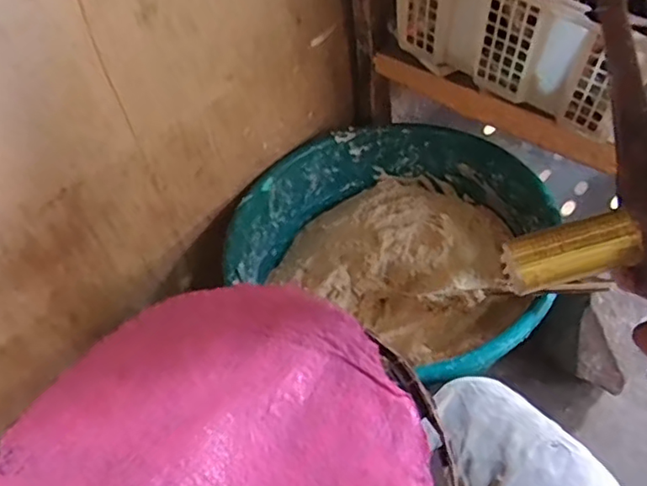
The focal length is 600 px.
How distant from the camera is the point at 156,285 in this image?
819mm

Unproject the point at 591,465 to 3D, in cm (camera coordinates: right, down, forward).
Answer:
(24.5, 20.3, 52.9)

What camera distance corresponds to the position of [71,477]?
0.490 metres

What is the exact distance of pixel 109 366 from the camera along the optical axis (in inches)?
23.09

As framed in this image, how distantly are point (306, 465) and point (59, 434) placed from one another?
0.689ft

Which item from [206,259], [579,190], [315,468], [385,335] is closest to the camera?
[315,468]

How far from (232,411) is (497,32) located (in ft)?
1.626

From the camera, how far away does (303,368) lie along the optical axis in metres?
0.546

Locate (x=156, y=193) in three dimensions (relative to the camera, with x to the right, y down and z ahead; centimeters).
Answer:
(-20.0, -6.1, 75.8)

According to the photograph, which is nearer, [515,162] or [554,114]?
[554,114]

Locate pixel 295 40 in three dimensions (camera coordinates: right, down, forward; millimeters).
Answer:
(-36, -276, 824)

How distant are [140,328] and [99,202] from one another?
0.565 feet

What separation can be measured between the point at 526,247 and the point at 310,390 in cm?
25.9

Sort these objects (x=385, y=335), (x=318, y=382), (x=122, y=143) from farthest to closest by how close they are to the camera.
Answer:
(x=385, y=335) > (x=122, y=143) > (x=318, y=382)

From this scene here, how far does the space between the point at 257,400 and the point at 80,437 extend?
0.481 ft

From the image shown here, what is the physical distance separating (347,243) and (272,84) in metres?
0.243

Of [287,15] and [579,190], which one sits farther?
[579,190]

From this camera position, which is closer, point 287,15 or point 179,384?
point 179,384

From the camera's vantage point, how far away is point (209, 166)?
804mm

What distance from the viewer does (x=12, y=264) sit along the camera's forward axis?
2.158 ft

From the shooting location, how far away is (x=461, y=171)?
91.9 cm

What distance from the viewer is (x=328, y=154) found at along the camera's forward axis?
924 millimetres

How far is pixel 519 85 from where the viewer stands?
28.04 inches
